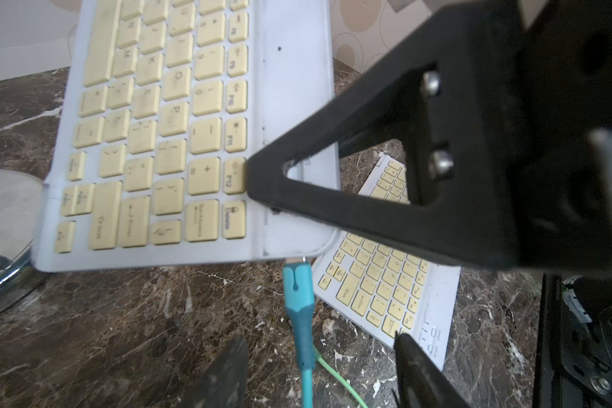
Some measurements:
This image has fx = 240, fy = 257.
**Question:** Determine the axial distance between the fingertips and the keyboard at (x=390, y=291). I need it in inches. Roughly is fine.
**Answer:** 5

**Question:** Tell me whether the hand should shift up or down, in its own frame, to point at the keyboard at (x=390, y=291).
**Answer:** down

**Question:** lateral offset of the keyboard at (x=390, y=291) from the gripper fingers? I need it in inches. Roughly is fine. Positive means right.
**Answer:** +3

